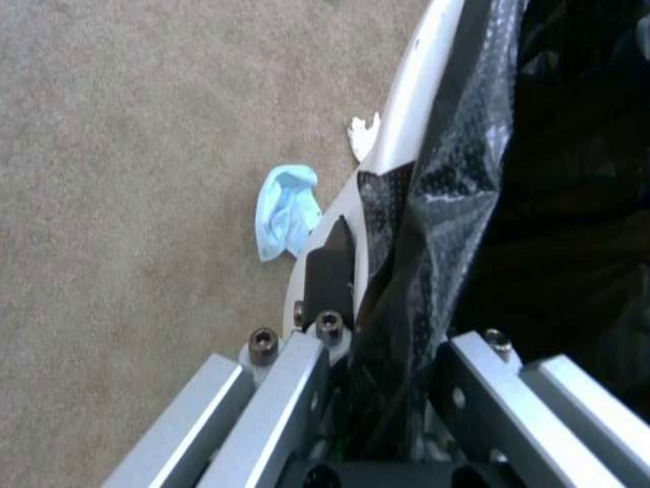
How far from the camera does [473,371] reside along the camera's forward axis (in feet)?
0.260

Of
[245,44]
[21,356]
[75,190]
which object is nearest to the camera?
[21,356]

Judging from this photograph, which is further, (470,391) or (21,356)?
(21,356)

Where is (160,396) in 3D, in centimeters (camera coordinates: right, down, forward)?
(-16.3, 11.6, 32.9)

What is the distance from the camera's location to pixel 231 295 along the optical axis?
392mm

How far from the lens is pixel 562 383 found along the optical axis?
2.96 inches

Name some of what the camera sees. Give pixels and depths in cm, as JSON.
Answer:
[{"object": "blue mask", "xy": [288, 211], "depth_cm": 42.0}]

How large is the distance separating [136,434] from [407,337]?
1.064 ft

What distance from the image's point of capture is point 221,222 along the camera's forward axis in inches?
16.13

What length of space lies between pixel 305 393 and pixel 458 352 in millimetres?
40

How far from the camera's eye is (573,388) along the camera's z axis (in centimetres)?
7.4

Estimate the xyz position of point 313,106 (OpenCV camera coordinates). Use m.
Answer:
(-0.017, -0.166, 0.542)

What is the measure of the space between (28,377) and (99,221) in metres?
0.122

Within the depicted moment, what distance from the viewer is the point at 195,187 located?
0.406 m

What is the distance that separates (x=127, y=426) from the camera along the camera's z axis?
1.014 ft

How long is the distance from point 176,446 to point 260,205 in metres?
0.335

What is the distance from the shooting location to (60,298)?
0.310 m

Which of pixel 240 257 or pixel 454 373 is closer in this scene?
pixel 454 373
